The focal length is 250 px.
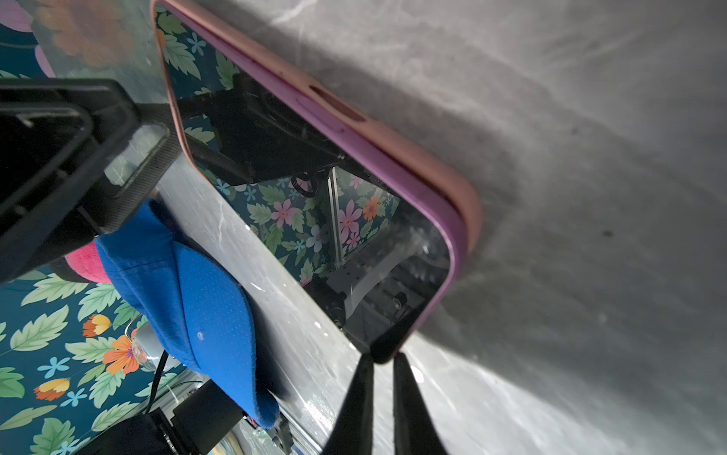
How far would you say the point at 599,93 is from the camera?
4.8 centimetres

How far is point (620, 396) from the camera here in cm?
6.7

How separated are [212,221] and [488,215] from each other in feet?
0.64

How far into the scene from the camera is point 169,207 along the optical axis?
0.24m

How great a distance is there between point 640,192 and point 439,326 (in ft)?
0.22

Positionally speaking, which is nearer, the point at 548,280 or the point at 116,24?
the point at 548,280

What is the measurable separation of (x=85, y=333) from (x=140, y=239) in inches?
16.49

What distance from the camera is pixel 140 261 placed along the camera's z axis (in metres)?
0.21

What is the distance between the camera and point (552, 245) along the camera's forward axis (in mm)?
62

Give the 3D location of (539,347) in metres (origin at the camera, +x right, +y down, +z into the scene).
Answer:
(0.047, 0.035, 0.075)

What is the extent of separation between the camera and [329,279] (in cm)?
10.2

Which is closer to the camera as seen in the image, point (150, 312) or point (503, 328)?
point (503, 328)

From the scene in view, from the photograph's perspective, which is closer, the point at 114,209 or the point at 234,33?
the point at 234,33

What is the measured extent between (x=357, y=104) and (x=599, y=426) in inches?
4.46

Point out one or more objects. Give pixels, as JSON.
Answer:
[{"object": "pink phone case", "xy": [470, 212]}]

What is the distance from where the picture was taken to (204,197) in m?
0.18

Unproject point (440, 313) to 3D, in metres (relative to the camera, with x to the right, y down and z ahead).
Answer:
(0.022, 0.031, 0.092)

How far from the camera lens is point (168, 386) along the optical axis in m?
0.56
